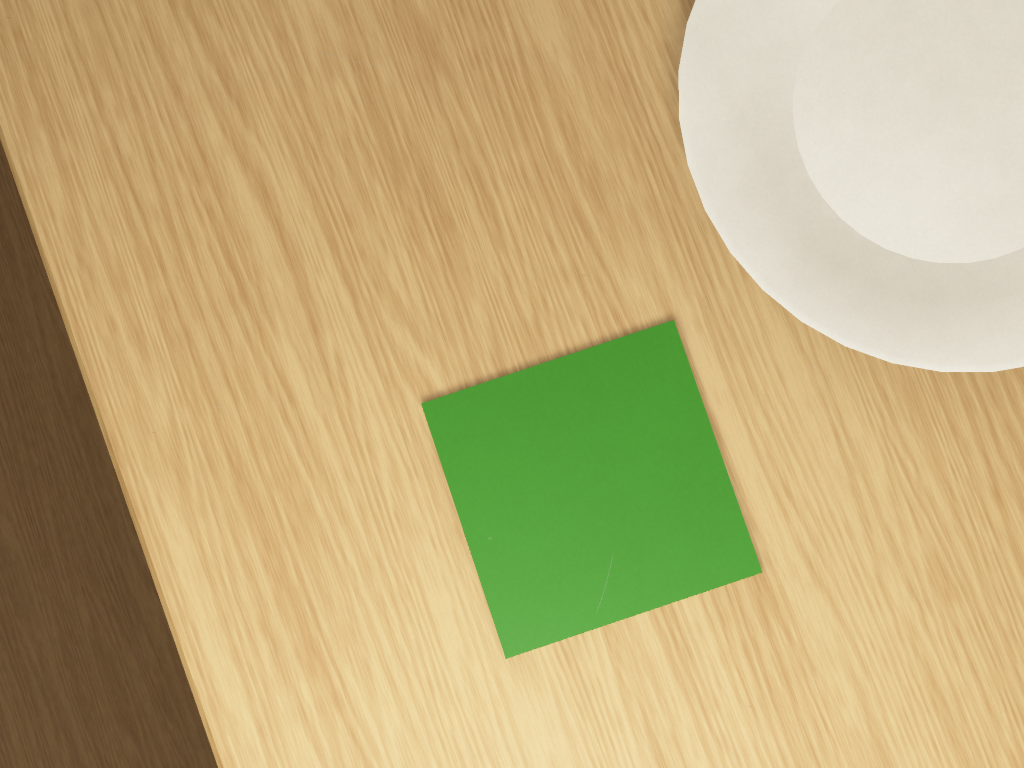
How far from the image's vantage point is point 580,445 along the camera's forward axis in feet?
2.681

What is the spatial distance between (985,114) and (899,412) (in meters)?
0.112

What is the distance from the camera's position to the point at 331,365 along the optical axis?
2.705 ft

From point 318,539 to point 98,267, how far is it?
126 mm

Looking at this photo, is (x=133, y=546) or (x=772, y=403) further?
(x=133, y=546)

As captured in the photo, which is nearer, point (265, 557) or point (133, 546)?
point (265, 557)

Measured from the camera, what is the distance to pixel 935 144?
0.832 meters

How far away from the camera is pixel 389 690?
2.647 feet

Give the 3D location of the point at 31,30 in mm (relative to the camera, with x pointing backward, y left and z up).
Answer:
(-844, 174, 128)

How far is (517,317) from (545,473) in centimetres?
5.7

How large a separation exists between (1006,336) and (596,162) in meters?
0.157

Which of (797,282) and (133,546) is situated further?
(133,546)

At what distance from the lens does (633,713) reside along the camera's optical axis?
2.642ft

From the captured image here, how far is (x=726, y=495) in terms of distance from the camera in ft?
2.671

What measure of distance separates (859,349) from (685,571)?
98 mm

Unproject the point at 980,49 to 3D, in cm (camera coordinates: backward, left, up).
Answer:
(-83.7, -16.9, 12.0)

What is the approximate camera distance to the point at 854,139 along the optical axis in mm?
832

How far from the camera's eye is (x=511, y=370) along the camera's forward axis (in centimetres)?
82.4

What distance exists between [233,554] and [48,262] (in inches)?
4.91

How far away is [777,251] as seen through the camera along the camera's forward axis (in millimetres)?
812

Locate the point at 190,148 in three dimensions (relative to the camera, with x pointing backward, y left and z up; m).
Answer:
(-0.837, 0.116, 0.085)
